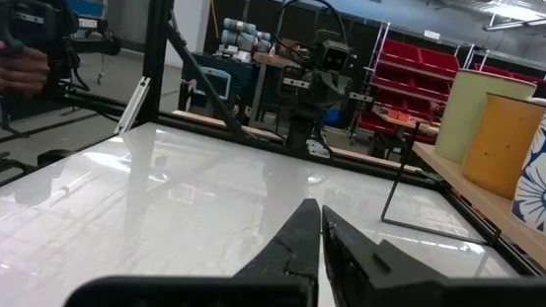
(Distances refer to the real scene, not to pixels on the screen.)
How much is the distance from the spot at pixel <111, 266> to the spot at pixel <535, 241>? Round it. I'd say 37 cm.
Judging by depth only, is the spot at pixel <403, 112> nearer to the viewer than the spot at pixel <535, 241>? Nope.
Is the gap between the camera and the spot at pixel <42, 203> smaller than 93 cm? Yep.
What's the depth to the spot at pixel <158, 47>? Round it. Its depth is about 73 cm.
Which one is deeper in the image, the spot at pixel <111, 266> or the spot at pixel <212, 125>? I'd go with the spot at pixel <212, 125>.
